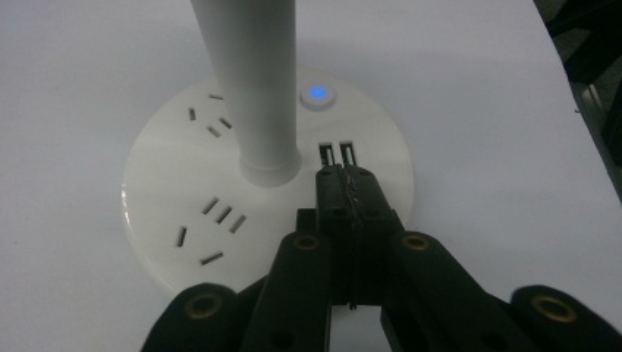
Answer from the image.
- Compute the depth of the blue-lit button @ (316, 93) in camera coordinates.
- Approximately 14.7cm
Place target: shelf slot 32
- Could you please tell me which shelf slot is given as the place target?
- Shelf slot 32
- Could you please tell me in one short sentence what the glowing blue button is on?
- The glowing blue button is on the white base.
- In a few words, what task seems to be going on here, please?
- Reaching toward the USB ports
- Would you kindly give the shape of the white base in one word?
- Round
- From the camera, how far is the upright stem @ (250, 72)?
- Approximately 6.7cm
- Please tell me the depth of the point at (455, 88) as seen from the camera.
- Approximately 19.7cm
